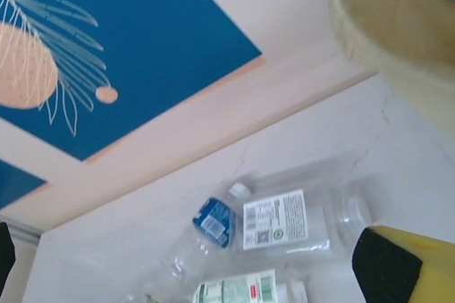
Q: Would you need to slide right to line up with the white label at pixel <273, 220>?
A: Yes.
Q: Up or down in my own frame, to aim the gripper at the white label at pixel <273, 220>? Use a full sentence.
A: In gripper coordinates, the vertical direction toward the white label at pixel <273, 220> is down.
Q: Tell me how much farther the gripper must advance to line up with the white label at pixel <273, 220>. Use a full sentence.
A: The gripper's remaining advance to be level with the white label at pixel <273, 220> is 25.1 centimetres.
